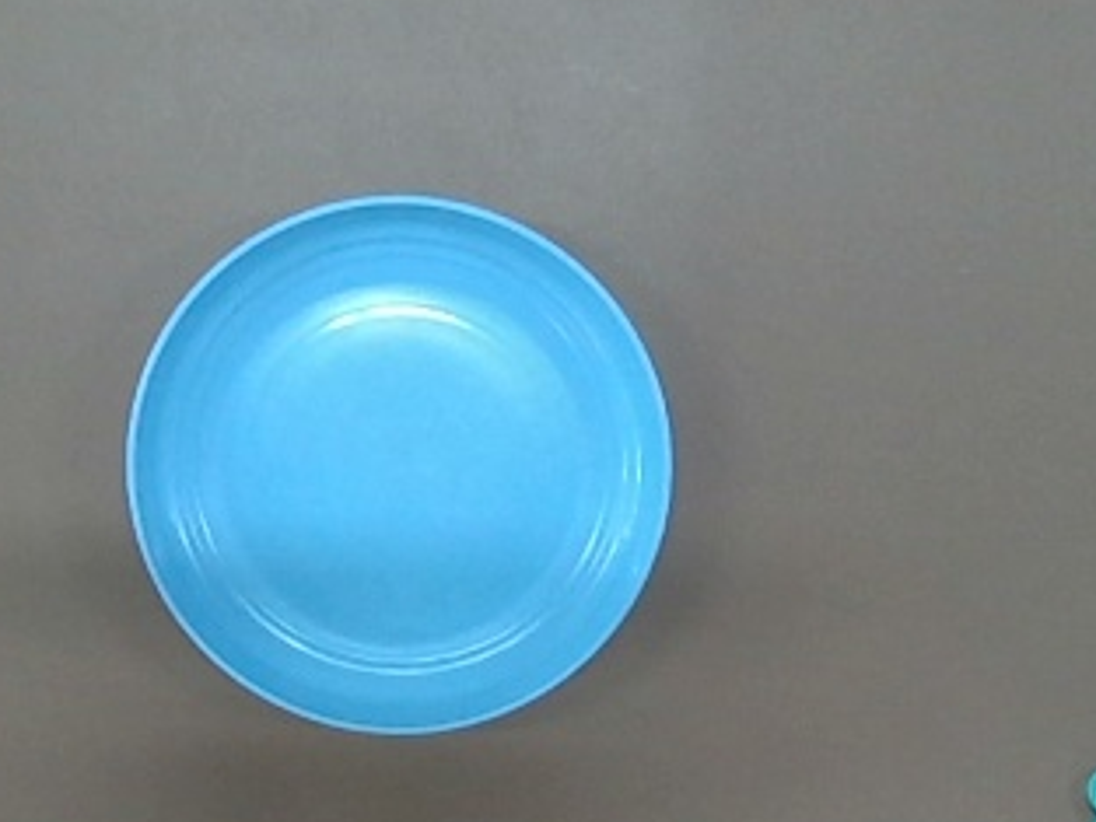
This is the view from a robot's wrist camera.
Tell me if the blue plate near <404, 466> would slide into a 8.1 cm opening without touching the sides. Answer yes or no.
no
